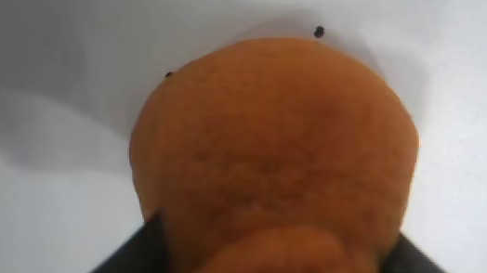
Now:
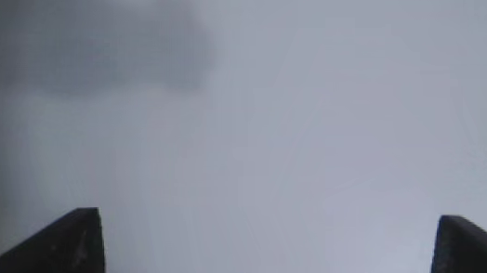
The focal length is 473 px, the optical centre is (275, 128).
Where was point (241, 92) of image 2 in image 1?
out of view
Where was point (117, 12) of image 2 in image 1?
out of view
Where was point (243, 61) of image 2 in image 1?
out of view
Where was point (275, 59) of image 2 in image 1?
out of view
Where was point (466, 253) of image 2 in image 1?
on the gripper
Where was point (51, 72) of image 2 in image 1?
out of view
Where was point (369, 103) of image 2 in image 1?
out of view
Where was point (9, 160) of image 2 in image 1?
out of view
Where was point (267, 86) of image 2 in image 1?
out of view
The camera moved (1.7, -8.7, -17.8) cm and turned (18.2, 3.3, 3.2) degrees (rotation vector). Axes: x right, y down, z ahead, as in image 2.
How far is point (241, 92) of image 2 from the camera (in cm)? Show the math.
In image 1: out of view, so can't triangulate
Depth ≈ 37.1 cm
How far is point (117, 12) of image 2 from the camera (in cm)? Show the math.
In image 1: out of view, so can't triangulate
Depth ≈ 38.8 cm
